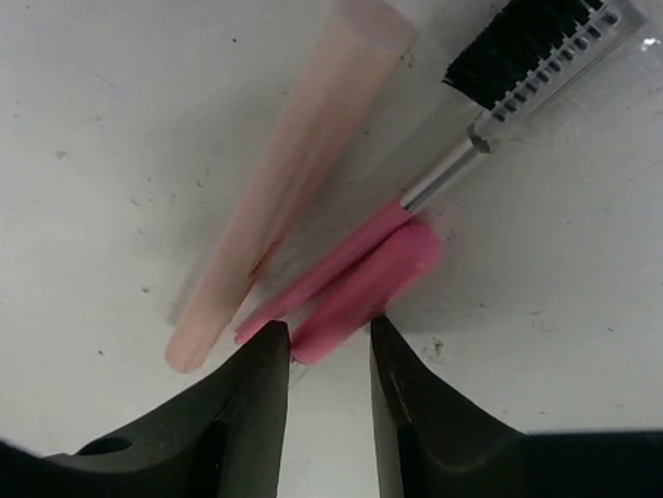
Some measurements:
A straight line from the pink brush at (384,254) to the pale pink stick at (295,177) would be 2.5cm long.
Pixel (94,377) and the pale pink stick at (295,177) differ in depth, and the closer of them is the pale pink stick at (295,177).
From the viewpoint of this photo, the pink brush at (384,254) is 12.3cm away.
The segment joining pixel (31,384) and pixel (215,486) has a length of 23.6cm.
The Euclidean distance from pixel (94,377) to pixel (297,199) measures 16.0cm.
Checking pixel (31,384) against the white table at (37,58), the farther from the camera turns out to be pixel (31,384).
